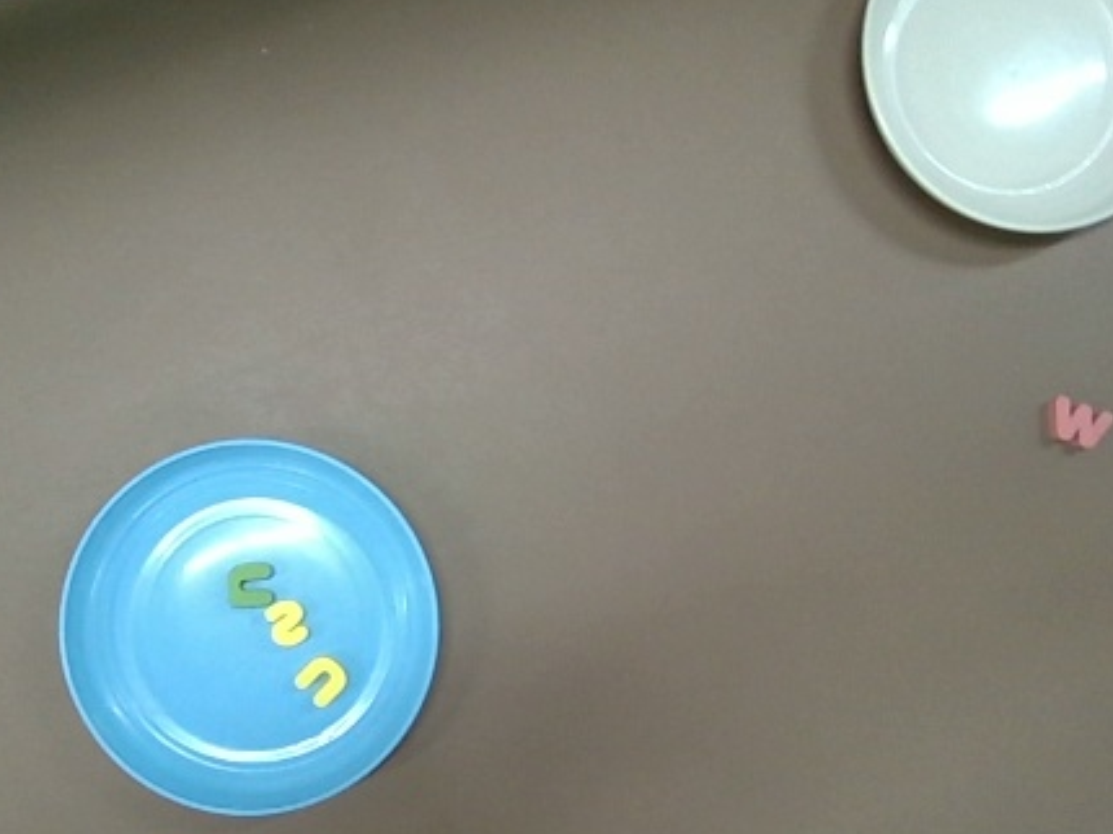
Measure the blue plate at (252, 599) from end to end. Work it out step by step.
Physical size ~ 19.9 cm
Opposite edges: (117, 495), (381, 759)
Size in the image = sqrt((381 - 117)**2 + (759 - 495)**2) = 373 px
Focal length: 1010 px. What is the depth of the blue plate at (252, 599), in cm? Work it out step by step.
Depth = focal length * physical size / size in the image = 1010 * 19.9 / 373 = 53.9 cm
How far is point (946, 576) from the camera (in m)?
0.571
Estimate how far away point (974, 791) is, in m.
0.573
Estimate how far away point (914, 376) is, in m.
0.569
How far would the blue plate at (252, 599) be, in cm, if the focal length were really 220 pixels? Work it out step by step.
Depth = focal length * physical size / size in the image = 220 * 19.9 / 373 = 11.7 cm
